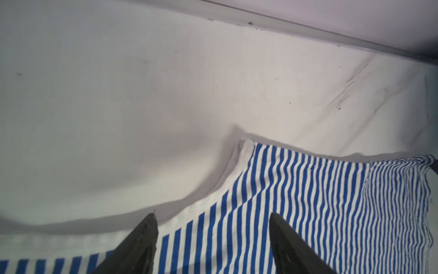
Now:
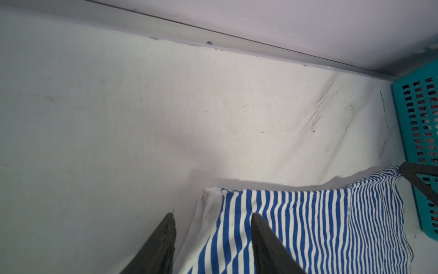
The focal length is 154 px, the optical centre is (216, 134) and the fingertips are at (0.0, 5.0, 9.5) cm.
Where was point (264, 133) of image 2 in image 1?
[291, 103]
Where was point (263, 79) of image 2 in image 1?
[296, 57]
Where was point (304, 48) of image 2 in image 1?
[340, 29]
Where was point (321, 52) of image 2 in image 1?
[358, 33]
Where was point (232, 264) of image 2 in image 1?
[256, 197]
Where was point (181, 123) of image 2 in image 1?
[225, 88]
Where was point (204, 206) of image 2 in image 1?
[240, 150]
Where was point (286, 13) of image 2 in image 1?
out of view
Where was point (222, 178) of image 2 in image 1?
[254, 134]
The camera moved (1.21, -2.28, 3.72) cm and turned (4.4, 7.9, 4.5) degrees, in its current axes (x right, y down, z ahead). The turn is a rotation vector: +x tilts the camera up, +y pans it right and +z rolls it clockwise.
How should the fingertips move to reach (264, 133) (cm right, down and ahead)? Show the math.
Match in image 1: (291, 103)
Lens distortion: small, but non-square pixels can throw off triangulation
Depth by eye ≈ 14.5 cm
Right of the camera = (x − centre x) × depth / focal length = (264 − 216) × 14.5 / 154 = 4.5 cm
Down from the camera = (y − centre y) × depth / focal length = (133 − 134) × 14.5 / 154 = -0.1 cm
Offset = (right, down, depth) − fingertips = (4.5, -0.1, 14.5) − (0.0, 5.0, 9.5) = (4.5, -5.1, 5.0) cm
Between the fingers? no
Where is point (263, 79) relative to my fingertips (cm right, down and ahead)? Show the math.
Match in image 1: (296, 57)
Lens distortion: small
Without the rotation = (296, 57) rotated by (-4.4, -7.9, -4.5) degrees = (263, 70)
Parallax in y = 70 − 79 = -9 px, too small to triangulate
Depth by eye ≈ 15.5 cm
Right of the camera ≈ 4.8 cm
Down from the camera ≈ -5.2 cm
Offset = (right, down, depth) − fingertips = (4.8, -5.2, 15.5) − (0.0, 5.0, 9.5) = (4.8, -10.2, 6.0) cm
Between the fingers? no
